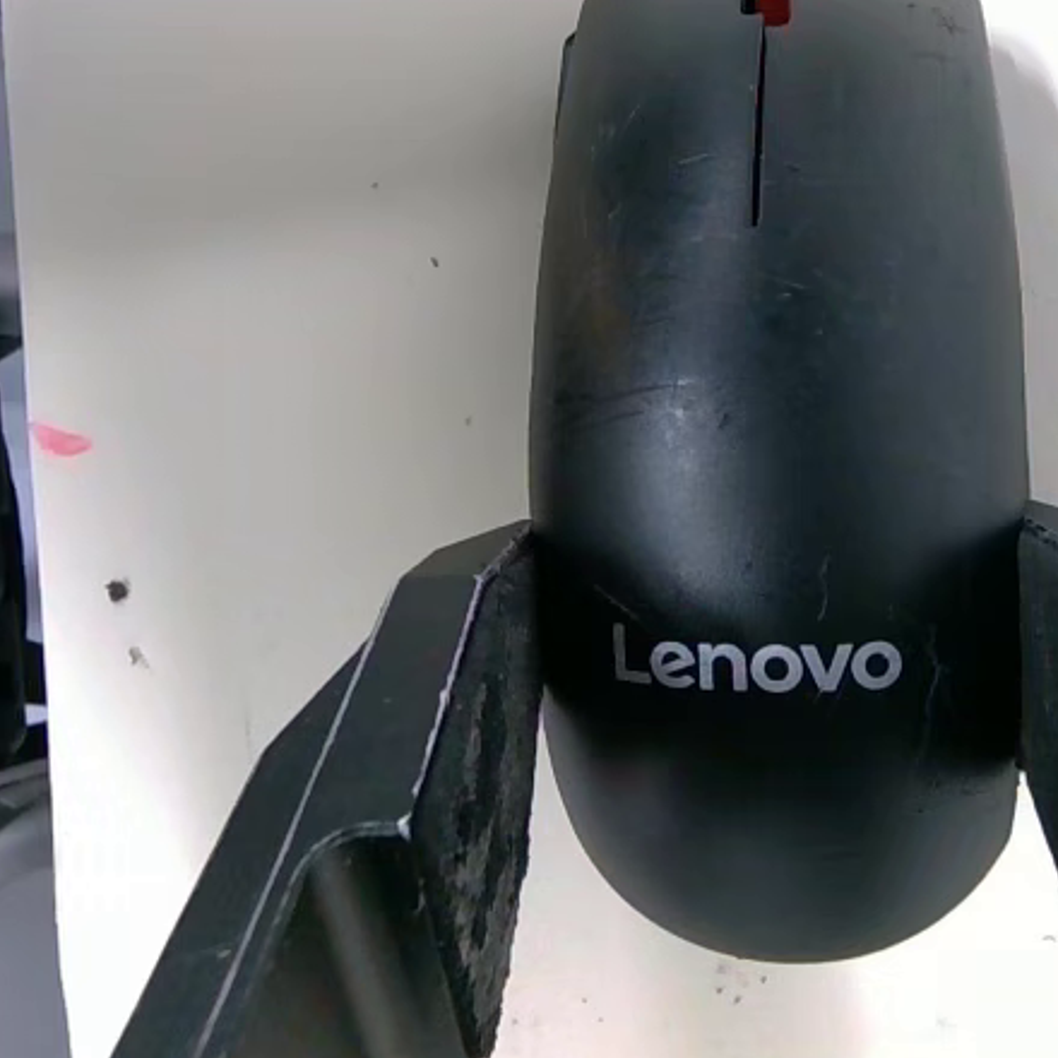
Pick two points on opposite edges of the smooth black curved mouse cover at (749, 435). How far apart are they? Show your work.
Actual size ~ 4.9 cm
Edges: (532, 435), (1023, 435)
Apparent size = 1023 - 532 = 491 px
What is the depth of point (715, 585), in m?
0.082
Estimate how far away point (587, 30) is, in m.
0.107
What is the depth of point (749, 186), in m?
0.091
